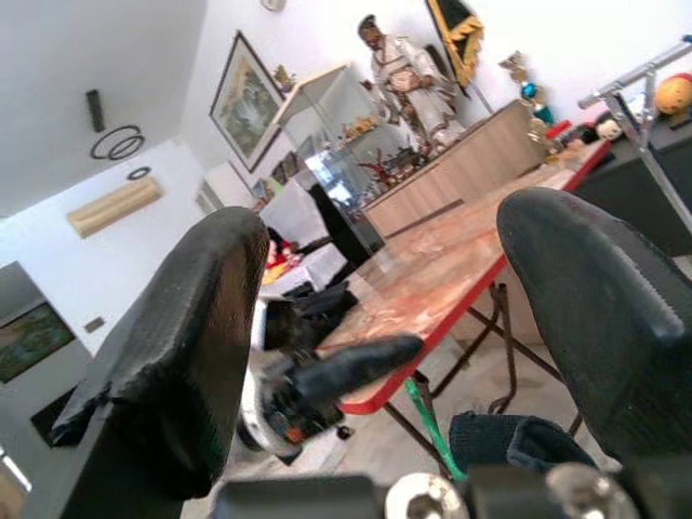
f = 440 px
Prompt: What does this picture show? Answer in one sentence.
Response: A tilted view past two black gripper fingers shows a room with a red-edged folding table, a robed statue on a wooden cabinet, a glass display case and framed pictures on white walls.

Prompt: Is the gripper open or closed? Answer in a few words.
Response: It is open

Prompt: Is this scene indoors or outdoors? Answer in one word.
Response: Indoors

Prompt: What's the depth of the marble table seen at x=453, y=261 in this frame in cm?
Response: 81.6

